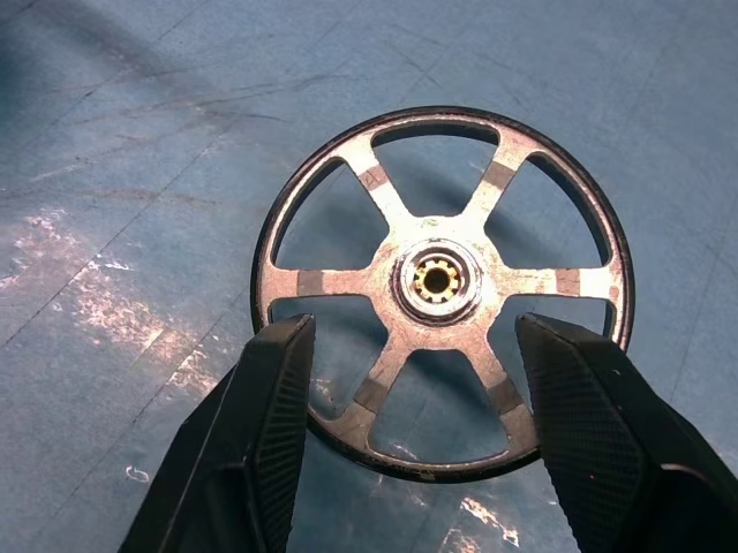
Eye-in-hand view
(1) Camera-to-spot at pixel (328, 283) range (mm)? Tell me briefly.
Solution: 110 mm.
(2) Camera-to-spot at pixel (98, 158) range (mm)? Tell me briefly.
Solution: 159 mm.
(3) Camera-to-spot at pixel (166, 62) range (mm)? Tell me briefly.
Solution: 177 mm.
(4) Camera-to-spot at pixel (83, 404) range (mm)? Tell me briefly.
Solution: 131 mm.
